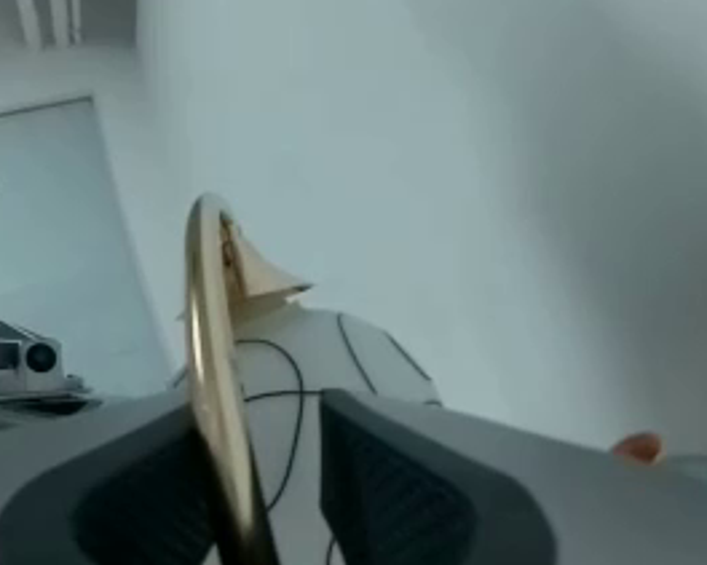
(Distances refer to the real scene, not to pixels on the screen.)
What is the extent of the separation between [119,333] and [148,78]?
1.341 meters

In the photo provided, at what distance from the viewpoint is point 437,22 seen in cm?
41.9

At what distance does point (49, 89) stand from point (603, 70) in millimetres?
2454

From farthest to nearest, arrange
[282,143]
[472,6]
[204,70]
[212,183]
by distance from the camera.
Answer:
[212,183] → [204,70] → [282,143] → [472,6]

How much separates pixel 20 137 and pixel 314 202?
189.8cm

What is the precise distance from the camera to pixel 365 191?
658 mm

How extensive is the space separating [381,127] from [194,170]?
3.800 ft

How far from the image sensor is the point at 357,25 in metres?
0.519

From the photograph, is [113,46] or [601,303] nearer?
[601,303]

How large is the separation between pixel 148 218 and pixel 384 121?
1692mm

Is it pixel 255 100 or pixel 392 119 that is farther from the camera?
pixel 255 100

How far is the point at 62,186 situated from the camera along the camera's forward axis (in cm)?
168.5

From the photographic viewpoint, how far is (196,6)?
0.962 metres

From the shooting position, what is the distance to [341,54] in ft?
1.874

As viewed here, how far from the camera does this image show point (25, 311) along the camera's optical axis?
1557mm

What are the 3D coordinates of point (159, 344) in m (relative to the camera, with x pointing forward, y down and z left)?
(1.855, 0.329, 0.927)

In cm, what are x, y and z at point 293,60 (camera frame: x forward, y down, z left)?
(68.0, -41.6, 10.5)

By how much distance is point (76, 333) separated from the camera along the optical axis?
65.79 inches

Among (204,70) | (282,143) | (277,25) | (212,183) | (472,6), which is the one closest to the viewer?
(472,6)

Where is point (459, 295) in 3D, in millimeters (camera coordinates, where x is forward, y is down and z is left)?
(573, 20, -146)

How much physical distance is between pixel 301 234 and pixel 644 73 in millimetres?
719

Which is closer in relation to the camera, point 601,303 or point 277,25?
point 601,303

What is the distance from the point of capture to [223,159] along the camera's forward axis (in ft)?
3.810
